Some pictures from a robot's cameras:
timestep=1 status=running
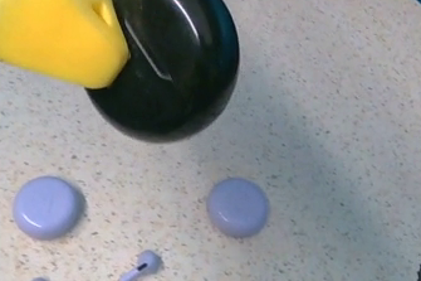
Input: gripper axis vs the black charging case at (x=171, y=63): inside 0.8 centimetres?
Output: No
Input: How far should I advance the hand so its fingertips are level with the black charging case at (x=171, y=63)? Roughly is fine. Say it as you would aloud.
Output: Five centimetres
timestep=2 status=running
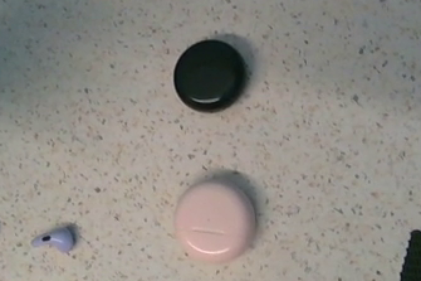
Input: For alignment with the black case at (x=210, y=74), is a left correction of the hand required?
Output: No
